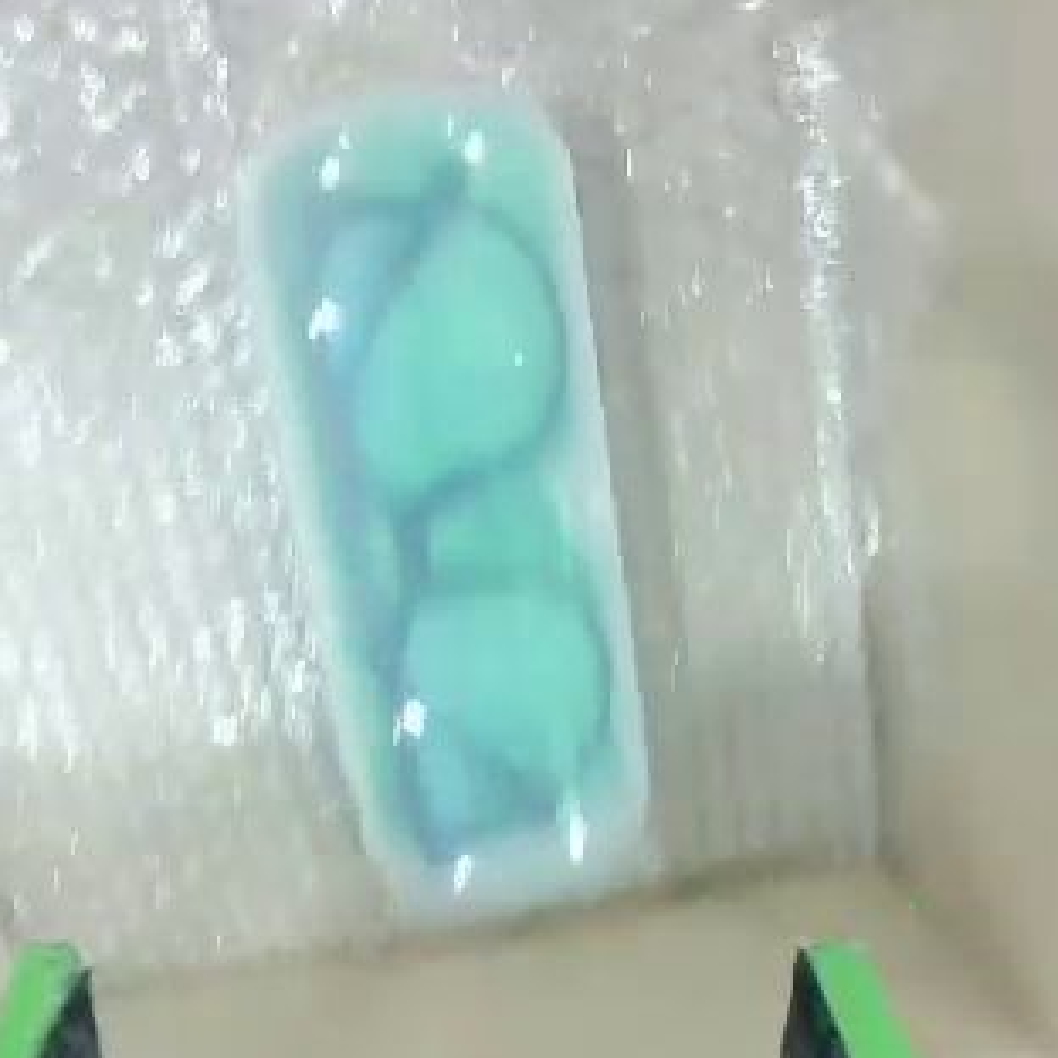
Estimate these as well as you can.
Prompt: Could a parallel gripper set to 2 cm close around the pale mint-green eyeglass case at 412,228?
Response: no

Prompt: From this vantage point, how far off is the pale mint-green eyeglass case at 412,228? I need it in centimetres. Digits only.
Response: 20.7

